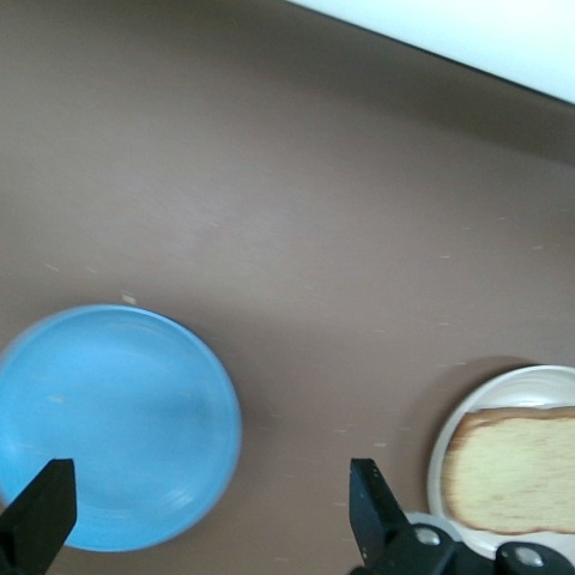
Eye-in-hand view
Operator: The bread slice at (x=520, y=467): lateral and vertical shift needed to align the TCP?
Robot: 9.9 inches right, 4.4 inches down
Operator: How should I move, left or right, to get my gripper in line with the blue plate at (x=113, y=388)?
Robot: left
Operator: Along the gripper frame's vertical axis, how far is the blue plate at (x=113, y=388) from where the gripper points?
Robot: 1.4 inches down
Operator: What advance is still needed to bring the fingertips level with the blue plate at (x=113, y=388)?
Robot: 8.4 inches
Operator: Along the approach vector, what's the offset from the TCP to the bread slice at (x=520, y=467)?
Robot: 9.0 inches
